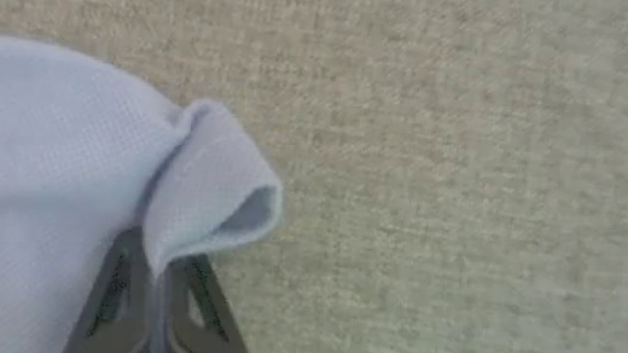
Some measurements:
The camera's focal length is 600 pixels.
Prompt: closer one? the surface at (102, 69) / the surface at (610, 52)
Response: surface at (102, 69)

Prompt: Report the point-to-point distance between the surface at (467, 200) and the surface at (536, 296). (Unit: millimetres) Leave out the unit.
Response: 19

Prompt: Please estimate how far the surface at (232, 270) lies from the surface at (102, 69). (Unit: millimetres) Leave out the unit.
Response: 39

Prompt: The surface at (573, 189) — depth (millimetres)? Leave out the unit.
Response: 113

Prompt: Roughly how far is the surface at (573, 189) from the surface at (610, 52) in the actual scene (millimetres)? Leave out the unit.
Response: 25

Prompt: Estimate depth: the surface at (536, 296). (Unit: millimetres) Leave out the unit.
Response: 108

